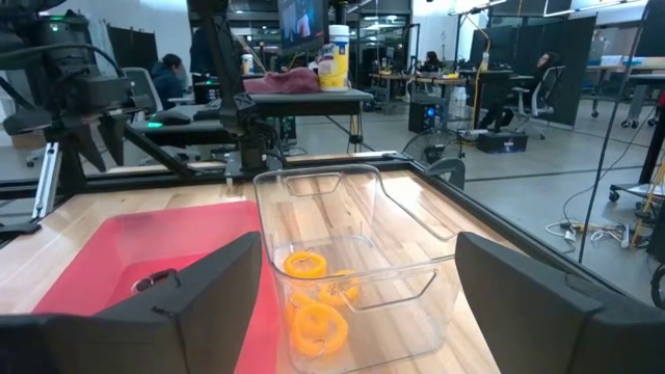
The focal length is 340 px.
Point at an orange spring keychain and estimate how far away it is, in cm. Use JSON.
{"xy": [303, 263], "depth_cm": 40.1}
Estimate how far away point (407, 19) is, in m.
5.109
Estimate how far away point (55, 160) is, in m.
0.617
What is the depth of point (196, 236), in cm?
44.5
